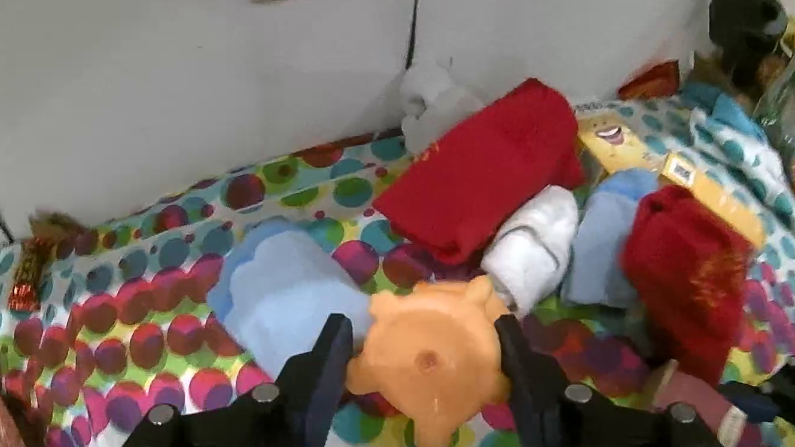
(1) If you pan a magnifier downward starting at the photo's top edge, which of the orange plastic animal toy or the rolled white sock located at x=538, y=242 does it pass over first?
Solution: the rolled white sock
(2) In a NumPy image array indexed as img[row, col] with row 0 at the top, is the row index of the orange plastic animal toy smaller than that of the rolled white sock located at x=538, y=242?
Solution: no
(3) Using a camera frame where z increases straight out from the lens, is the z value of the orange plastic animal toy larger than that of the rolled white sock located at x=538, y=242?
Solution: no
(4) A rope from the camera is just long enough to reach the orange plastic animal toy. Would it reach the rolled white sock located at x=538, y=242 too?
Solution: no
